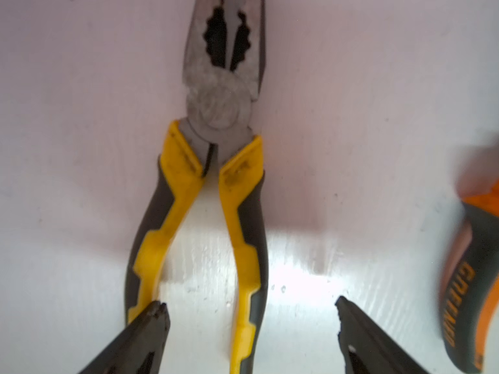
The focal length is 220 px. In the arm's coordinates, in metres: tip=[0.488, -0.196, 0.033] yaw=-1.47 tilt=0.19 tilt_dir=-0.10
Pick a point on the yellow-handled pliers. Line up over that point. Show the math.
Yellow-handled pliers: at (224, 55)
Where the gripper would land: (249, 314)
Offset right in the picture ≈ -0.008 m
Offset up in the picture ≈ 0.094 m
Picture right, in the arm's axes = (cos(yaw), sin(yaw)) = (cos(-1.47), sin(-1.47)) = (0.101, -0.995)
Picture up, in the arm's axes = (-sin(yaw), cos(yaw)) = (0.995, 0.101)
Move = offset right * picture right + offset up * picture up = -0.008 * (0.101, -0.995) + 0.094 * (0.995, 0.101) = (0.093, 0.017) m
Target = tip + move = (0.488, -0.196) + (0.093, 0.017) = (0.581, -0.179) m
Distance to move = sqrt(0.093^2 + 0.017^2) = 0.095 m
Lined up before the move (within 0.02 m)? 0.095 >= 0.02, so no
